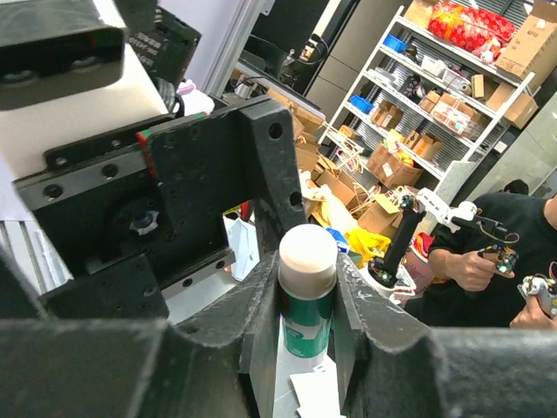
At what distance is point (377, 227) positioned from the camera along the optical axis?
10.917 feet

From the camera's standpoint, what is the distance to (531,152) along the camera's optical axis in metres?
3.720

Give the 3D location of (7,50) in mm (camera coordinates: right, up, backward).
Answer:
(-72, 42, -106)

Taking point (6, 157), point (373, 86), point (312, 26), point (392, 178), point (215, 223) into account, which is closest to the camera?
point (6, 157)

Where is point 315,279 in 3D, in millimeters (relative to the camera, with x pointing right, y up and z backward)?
(11, -21, -110)

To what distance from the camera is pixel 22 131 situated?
0.139 meters

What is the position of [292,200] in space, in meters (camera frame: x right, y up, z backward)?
(0.007, 0.004, -0.179)

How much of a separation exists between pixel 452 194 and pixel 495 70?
3.973ft

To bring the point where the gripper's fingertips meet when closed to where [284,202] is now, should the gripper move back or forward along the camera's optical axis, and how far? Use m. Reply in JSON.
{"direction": "forward", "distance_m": 0.023}

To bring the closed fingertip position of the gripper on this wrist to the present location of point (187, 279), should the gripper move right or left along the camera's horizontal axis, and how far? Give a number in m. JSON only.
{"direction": "left", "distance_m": 0.059}

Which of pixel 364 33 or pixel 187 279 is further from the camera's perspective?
pixel 364 33

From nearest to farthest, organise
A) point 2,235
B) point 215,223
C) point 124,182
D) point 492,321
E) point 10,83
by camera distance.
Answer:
1. point 10,83
2. point 124,182
3. point 215,223
4. point 2,235
5. point 492,321

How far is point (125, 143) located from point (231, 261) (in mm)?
89

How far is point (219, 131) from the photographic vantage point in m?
0.167

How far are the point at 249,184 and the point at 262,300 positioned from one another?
0.094 meters

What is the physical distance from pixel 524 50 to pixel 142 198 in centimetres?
383.0

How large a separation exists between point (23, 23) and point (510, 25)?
412.7 cm

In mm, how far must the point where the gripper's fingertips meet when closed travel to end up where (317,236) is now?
38

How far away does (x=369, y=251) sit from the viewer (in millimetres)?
2993

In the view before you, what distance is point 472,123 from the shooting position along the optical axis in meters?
3.334

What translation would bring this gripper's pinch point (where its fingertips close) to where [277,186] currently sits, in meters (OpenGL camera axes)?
(-0.011, 0.030, -0.020)

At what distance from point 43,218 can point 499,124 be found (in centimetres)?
401.0

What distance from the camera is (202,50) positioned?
74.0 centimetres

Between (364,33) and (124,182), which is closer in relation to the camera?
(124,182)

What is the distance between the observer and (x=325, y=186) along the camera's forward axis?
10.950 ft

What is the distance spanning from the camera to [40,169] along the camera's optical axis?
147 mm

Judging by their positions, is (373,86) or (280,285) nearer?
(280,285)
